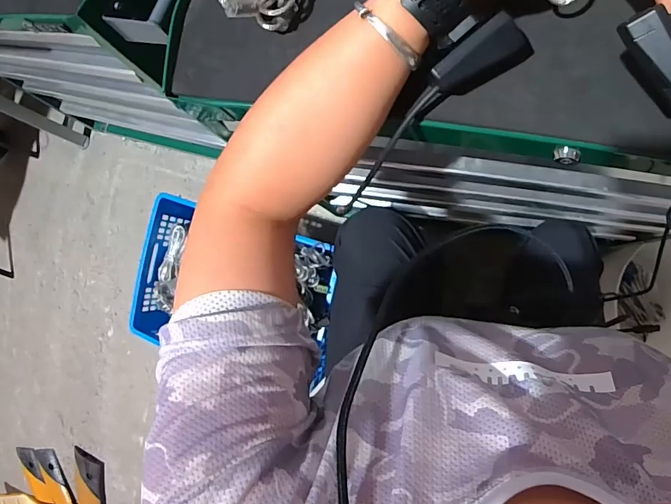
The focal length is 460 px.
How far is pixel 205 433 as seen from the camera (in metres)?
0.213

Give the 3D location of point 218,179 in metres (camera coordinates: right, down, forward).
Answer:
(-0.080, -0.046, 0.302)

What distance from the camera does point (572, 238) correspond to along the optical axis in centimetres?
64.9

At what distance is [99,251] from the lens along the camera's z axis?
4.469 feet

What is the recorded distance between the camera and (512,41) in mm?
274

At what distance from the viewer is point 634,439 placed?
21.0 cm

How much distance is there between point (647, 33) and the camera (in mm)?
203

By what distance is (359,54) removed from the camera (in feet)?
0.864

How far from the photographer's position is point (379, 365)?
0.976ft

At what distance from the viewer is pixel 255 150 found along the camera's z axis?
291mm
